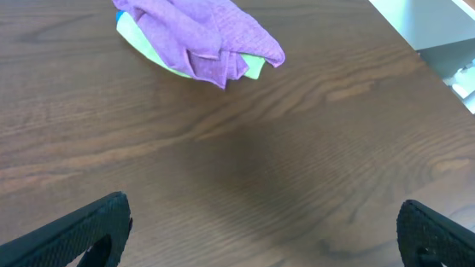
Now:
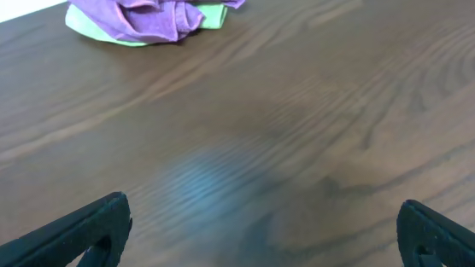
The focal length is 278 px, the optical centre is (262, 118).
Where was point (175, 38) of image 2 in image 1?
[223, 86]
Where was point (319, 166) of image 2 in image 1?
[318, 231]
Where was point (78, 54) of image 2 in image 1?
[127, 65]
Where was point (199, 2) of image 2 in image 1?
[246, 53]
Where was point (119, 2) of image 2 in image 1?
[188, 49]
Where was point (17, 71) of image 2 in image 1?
[68, 68]
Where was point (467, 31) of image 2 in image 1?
[433, 140]
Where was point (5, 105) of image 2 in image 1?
[62, 107]
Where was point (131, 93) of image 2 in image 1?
[180, 127]
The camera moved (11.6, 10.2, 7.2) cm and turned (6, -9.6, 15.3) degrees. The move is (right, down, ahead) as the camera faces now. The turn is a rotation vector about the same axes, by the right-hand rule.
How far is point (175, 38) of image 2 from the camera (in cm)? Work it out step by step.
Same point in image 1: (223, 86)
Lens distortion: small
Without the rotation = (223, 86) rotated by (-6, 9.6, -15.3) degrees = (266, 120)
Disparity in x = 266 - 175 = 91 px
Pixels from centre = 266 - 262 = 4 px
Depth = (focal length × move right - pixels from centre × move ahead) / disparity = (278 × 11.6 - 4 × 7.2) / 91 = (3224.8 - 28.8) / 91 = 3196 / 91 = 35.1 cm
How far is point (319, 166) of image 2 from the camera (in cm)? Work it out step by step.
Same point in image 1: (318, 231)
Lens distortion: small
Without the rotation = (318, 231) rotated by (-6, 9.6, -15.3) degrees = (408, 247)
Disparity in x = 408 - 319 = 89 px
Pixels from centre = 408 - 262 = 146 px
Depth = (focal length × move right - pixels from centre × move ahead) / disparity = (278 × 11.6 - 146 × 7.2) / 89 = (3224.8 - 1051.2) / 89 = 2173.6 / 89 = 24.4 cm
